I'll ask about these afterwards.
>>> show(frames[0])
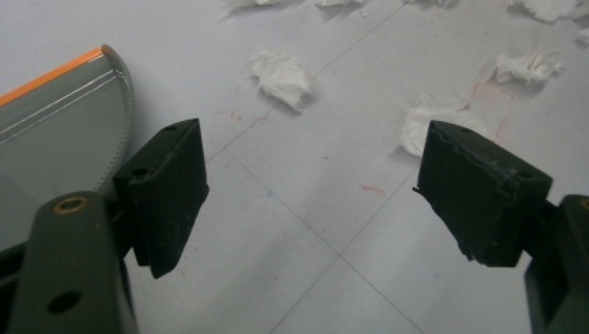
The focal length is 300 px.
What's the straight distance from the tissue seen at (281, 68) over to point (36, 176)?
~6.6 inches

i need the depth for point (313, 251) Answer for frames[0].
~6.1 inches

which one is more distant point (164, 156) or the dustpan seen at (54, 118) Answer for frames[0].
The dustpan seen at (54, 118)

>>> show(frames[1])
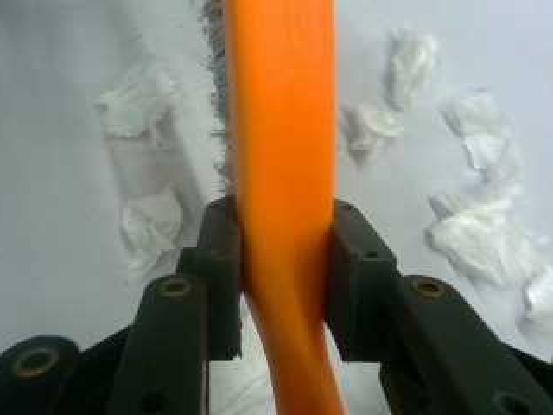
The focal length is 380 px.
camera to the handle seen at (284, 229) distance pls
~3.4 inches

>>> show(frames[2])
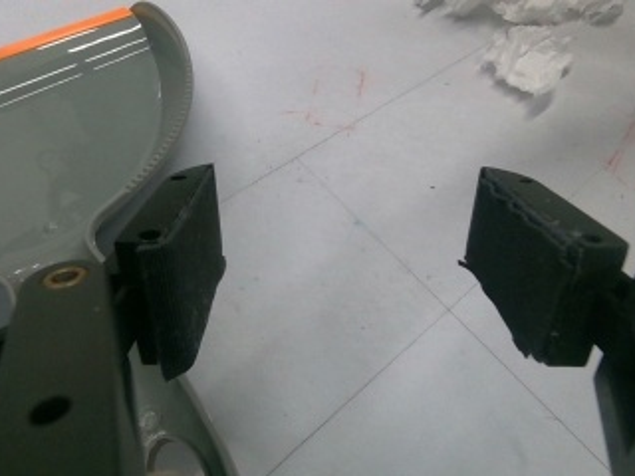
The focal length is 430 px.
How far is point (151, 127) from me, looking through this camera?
~7.8 inches

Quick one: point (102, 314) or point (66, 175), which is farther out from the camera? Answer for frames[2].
Point (66, 175)

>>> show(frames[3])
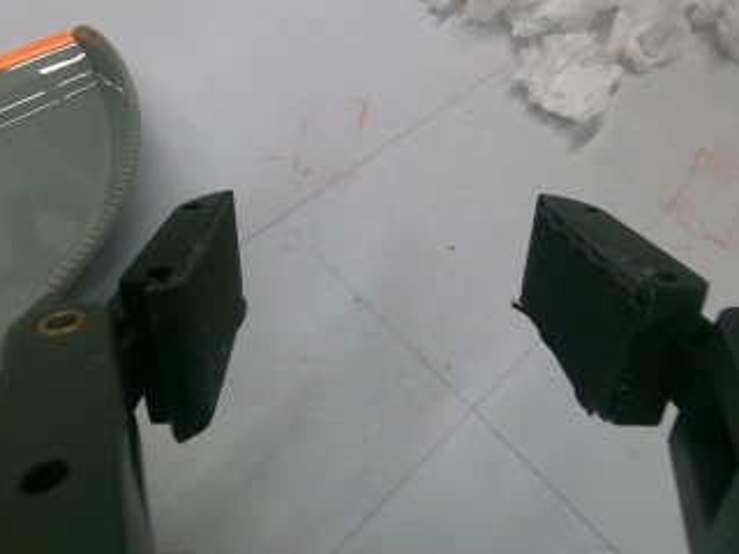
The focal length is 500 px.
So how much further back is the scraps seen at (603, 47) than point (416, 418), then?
~3.5 inches

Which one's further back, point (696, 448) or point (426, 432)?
Point (426, 432)

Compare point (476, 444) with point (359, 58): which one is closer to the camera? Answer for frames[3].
Point (476, 444)

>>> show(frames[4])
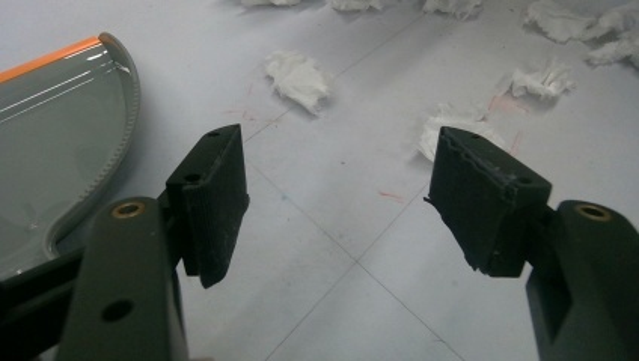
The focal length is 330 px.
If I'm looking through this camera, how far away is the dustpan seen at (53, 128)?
~7.4 inches

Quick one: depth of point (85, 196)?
~5.2 inches

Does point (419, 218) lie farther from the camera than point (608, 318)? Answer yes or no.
Yes

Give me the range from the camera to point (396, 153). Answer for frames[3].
~7.9 inches

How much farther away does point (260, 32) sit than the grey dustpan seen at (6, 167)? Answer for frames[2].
~2.2 inches

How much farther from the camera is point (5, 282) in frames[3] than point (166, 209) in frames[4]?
3.1 inches

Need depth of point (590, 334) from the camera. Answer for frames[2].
~3.2 inches

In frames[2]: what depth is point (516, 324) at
~3.7 inches

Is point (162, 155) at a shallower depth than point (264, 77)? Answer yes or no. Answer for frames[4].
Yes

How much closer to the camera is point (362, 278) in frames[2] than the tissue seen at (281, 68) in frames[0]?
1.7 inches

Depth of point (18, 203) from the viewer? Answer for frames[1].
~7.6 inches

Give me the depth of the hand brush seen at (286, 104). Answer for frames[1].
~3.2 inches

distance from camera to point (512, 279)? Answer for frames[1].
~8.4 inches

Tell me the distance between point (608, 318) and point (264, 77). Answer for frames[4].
~8.2 inches

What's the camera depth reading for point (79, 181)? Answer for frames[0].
~7.0 inches

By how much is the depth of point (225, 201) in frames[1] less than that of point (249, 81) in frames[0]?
4.0 inches

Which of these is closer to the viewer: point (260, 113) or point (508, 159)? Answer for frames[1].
Point (260, 113)

